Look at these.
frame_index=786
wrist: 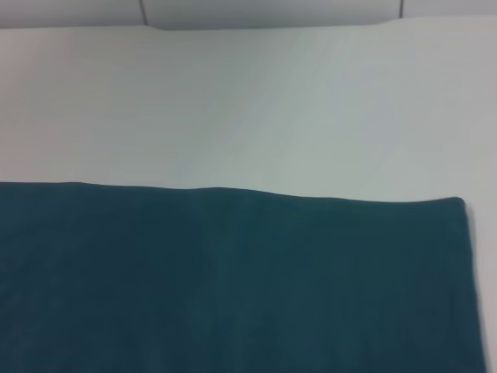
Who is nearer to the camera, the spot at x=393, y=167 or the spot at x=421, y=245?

the spot at x=421, y=245

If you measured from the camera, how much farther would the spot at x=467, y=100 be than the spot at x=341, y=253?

approx. 0.164 meters

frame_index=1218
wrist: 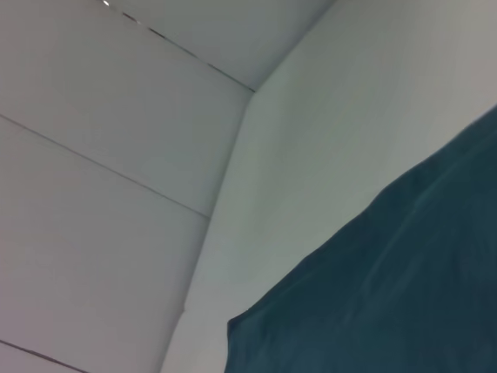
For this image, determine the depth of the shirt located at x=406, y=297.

approx. 0.442 meters

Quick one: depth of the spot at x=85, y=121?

approx. 1.112 meters

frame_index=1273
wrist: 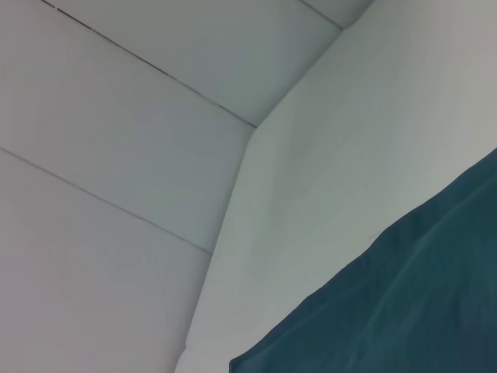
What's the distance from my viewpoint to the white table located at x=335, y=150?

approx. 0.807 meters

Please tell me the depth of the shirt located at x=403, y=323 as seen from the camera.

approx. 0.457 meters

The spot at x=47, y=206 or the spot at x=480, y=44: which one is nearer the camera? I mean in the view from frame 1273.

the spot at x=480, y=44

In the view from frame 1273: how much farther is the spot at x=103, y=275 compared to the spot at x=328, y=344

approx. 0.475 meters

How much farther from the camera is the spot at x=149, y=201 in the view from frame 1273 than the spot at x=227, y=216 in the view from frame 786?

0.693 meters

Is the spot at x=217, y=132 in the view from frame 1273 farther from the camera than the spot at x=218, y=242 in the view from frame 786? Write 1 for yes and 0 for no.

1

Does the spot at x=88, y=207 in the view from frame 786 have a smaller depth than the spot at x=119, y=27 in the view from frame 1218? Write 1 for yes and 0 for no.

1

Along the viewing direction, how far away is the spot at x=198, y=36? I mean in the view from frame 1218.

approx. 1.262 meters

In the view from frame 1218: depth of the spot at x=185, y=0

approx. 1.189 meters

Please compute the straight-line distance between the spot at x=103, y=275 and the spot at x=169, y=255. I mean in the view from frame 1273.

approx. 0.149 meters

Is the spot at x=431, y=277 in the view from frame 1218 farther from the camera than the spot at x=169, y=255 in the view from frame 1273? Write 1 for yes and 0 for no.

0

